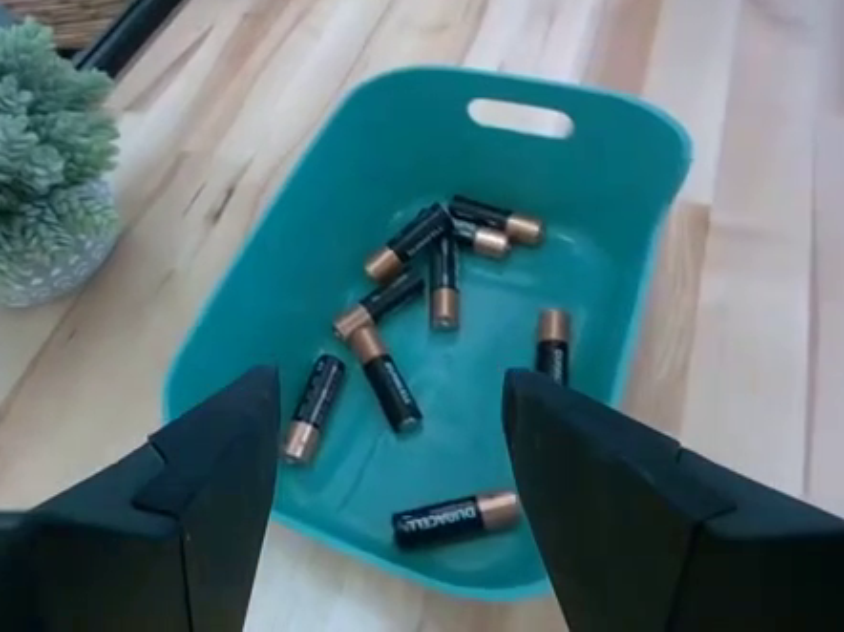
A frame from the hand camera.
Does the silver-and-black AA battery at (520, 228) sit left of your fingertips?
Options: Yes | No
No
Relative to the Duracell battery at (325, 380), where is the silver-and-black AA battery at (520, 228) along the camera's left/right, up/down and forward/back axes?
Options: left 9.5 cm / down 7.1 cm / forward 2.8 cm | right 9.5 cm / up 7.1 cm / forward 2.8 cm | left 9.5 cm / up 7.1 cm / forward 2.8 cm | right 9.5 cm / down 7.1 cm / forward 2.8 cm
right 9.5 cm / up 7.1 cm / forward 2.8 cm
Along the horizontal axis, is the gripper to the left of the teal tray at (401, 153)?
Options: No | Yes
Yes
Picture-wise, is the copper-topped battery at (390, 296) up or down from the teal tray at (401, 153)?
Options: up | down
down
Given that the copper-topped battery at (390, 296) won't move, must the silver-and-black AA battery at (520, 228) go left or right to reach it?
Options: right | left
left
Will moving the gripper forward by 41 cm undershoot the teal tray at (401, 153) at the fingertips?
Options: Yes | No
No
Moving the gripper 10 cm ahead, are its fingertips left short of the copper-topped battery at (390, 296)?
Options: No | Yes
Yes
